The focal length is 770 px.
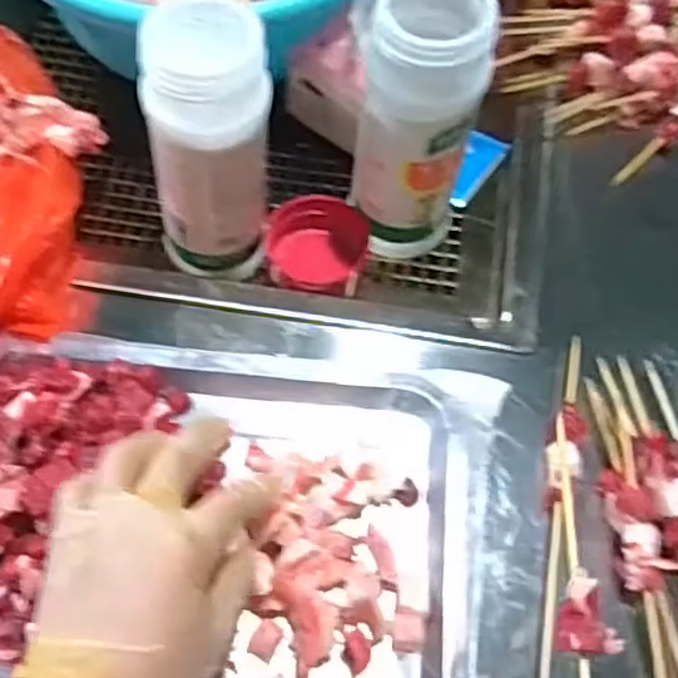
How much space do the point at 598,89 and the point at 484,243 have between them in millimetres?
128

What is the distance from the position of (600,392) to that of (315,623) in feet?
0.69

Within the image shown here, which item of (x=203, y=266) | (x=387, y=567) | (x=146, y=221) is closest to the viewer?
(x=387, y=567)

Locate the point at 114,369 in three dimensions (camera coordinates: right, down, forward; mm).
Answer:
(-126, 18, 420)

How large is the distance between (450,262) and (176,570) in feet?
1.01

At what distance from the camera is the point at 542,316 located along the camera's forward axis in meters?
0.49

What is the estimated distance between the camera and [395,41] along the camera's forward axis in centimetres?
40.6

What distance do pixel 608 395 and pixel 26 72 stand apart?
0.42 meters

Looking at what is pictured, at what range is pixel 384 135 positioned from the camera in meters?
0.45

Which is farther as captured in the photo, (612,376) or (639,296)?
(639,296)

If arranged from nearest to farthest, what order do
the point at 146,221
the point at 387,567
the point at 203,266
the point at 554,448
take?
the point at 387,567 < the point at 554,448 < the point at 203,266 < the point at 146,221

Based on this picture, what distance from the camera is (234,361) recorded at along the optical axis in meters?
0.44

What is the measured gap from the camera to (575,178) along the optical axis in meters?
0.55

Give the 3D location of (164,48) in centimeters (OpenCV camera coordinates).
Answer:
(-8.4, -13.5, 38.2)

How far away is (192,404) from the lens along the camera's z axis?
1.408ft

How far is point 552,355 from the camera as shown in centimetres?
47.6

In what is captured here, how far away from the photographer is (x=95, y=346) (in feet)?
1.45

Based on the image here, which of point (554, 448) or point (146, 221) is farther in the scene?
point (146, 221)

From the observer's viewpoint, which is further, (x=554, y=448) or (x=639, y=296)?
(x=639, y=296)

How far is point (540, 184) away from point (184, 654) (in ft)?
1.29

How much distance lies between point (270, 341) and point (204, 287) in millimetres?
54

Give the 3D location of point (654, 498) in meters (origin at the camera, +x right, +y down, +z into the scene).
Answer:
(0.159, 0.084, 0.401)

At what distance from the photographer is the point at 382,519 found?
0.42 m
